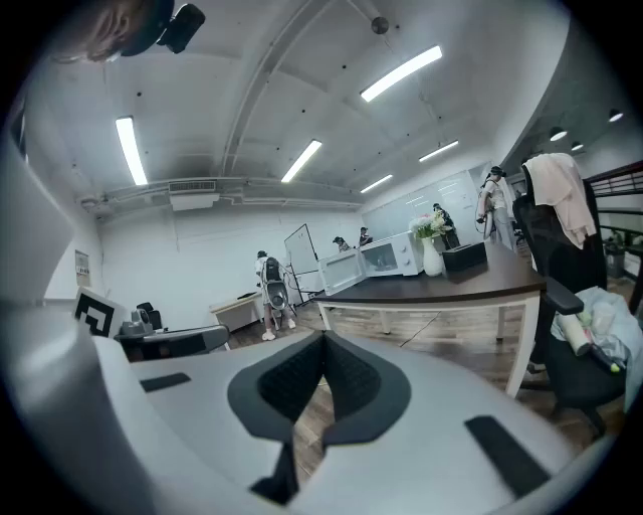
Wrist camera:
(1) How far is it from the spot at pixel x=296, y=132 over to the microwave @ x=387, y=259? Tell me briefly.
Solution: My estimate is 344cm.
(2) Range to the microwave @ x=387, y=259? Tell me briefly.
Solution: That's 100cm.
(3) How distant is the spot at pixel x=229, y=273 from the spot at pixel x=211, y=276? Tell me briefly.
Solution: My estimate is 41cm.
